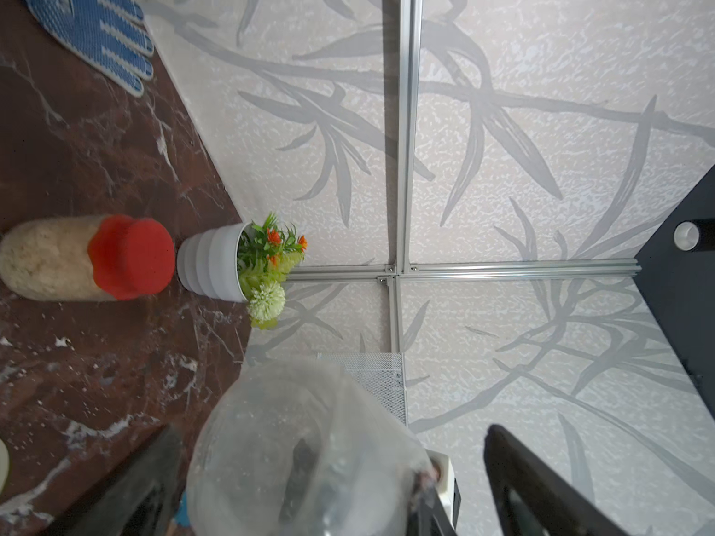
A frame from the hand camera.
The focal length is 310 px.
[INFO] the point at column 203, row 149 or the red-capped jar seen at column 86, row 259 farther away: the point at column 203, row 149
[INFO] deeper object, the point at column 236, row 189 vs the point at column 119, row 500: the point at column 236, row 189
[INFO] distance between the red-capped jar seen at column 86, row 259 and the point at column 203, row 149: 0.393 metres
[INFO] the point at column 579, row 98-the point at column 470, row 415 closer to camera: the point at column 579, row 98
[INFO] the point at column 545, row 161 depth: 0.624 metres
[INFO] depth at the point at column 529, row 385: 0.692 metres
